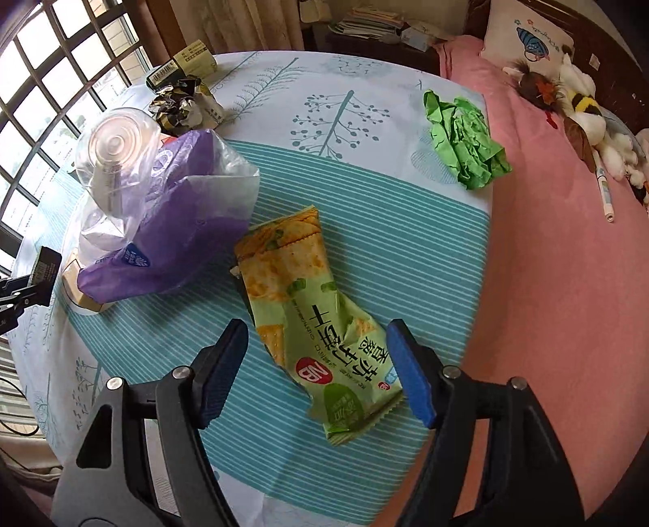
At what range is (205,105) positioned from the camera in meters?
0.193

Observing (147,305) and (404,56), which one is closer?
(147,305)

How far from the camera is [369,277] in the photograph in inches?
5.68

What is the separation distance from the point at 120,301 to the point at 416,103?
32.4cm

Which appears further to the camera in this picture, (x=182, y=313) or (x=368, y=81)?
(x=368, y=81)

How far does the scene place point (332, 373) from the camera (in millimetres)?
113

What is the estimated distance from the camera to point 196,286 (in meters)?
0.151

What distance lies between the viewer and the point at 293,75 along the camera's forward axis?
24.3 cm

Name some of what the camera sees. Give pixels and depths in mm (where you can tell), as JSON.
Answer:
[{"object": "purple bag", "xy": [182, 243], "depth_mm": 118}, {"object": "green cracker wrapper", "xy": [312, 320], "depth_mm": 123}, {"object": "pink bed", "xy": [568, 264]}, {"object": "clear plastic bottle", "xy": [118, 161]}]

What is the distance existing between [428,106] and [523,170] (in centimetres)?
33.9

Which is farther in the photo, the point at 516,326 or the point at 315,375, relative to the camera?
the point at 516,326

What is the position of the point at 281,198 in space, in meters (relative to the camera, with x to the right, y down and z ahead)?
(-0.025, -0.039, 0.171)

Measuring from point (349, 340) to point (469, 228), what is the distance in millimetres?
112

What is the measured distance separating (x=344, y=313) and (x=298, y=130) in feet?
0.522

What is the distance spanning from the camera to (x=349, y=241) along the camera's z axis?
154mm

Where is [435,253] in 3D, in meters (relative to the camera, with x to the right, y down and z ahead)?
(0.074, 0.000, 0.146)

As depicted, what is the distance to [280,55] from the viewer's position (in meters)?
0.276

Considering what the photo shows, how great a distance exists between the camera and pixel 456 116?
0.471 ft
